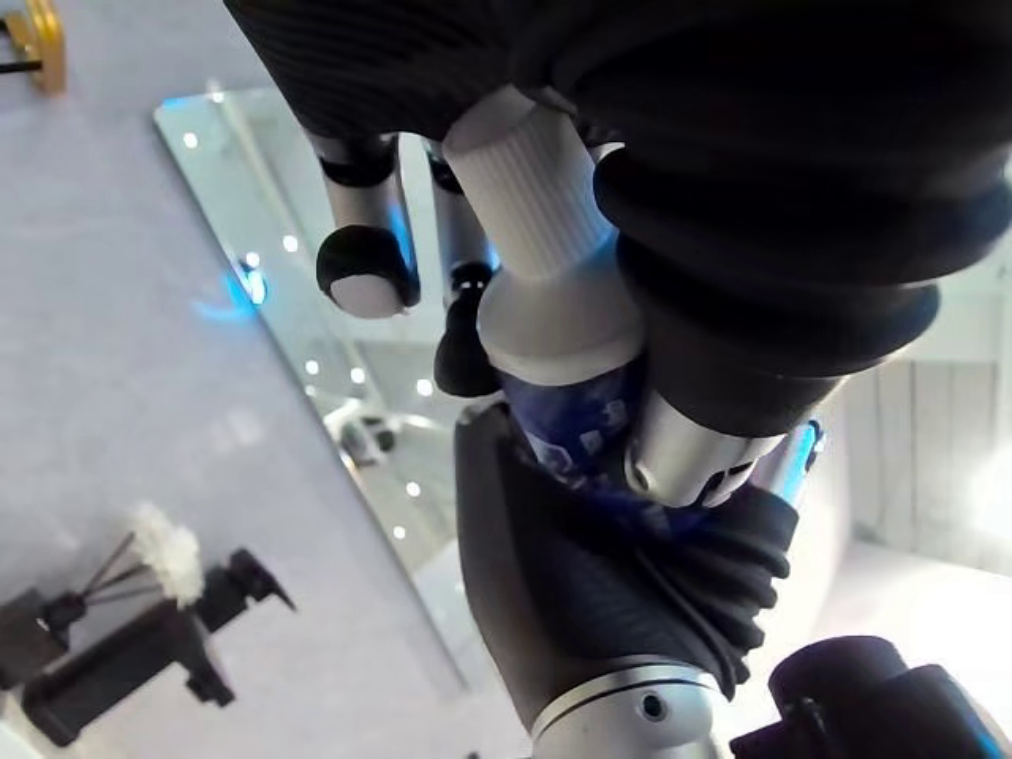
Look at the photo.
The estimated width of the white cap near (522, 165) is 0.02 m.
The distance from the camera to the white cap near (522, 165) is 0.08 m.
